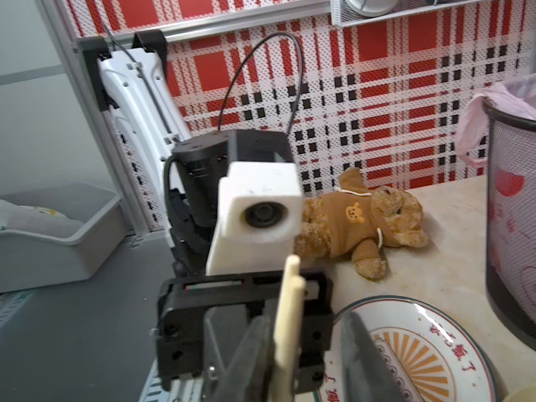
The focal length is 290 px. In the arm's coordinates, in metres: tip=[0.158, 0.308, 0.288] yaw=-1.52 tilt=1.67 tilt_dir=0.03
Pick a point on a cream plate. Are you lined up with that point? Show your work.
Cream plate: at (438, 366)
Where the gripper would land if lowered vertically: below the image
Offset right in the image ≈ 0.128 m
Offset up in the image ≈ 0.179 m
Image right, in the arm's axes = (cos(yaw), sin(yaw)) = (cos(-1.52), sin(-1.52)) = (0.051, -0.999)
Image up, in the arm's axes = (-sin(yaw), cos(yaw)) = (0.999, 0.051)
Move = offset right · image right + offset up · image up = 0.128 · (0.051, -0.999) + 0.179 · (0.999, 0.051) = (0.185, -0.119) m
Target = tip + move = (0.158, 0.308) + (0.185, -0.119) = (0.343, 0.189) m
Distance to move = √(0.185² + (-0.119)²) = 0.220 m
Lined up (within 0.02 m)? 0.220 ≥ 0.02, so no
